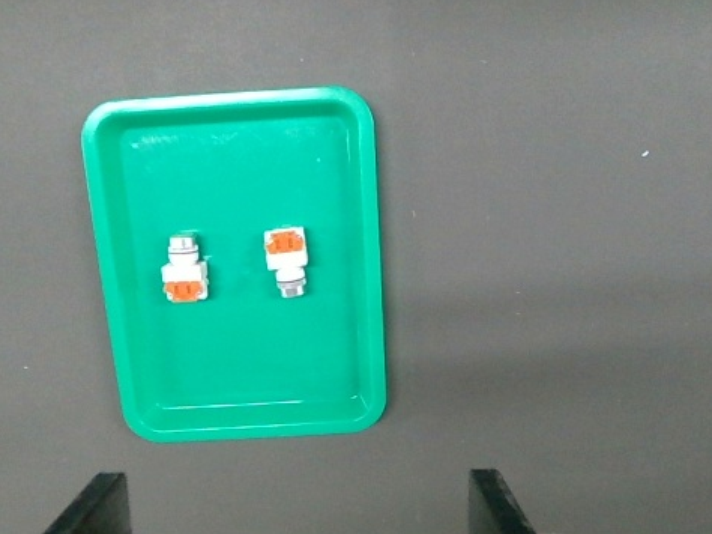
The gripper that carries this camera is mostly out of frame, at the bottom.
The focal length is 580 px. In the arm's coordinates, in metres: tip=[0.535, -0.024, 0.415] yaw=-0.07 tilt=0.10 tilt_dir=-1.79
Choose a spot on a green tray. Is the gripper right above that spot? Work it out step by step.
Green tray: pixel (248, 361)
Going straight down, the gripper lands at: (334, 272)
Offset right in the picture ≈ -0.089 m
Offset up in the picture ≈ -0.091 m
Picture right, in the arm's axes = (cos(yaw), sin(yaw)) = (cos(-0.07), sin(-0.07)) = (0.998, -0.070)
Picture up, in the arm's axes = (-sin(yaw), cos(yaw)) = (0.070, 0.998)
Move = offset right × picture right + offset up × picture up = -0.089 × (0.998, -0.070) + (-0.091) × (0.070, 0.998) = (-0.095, -0.085) m
Goal = tip + move = (0.535, -0.024) + (-0.095, -0.085) = (0.440, -0.109) m
Length of the move = √((-0.095)² + (-0.085)²) = 0.127 m
Lined up (within 0.02 m)? 0.127 ≥ 0.02, so no
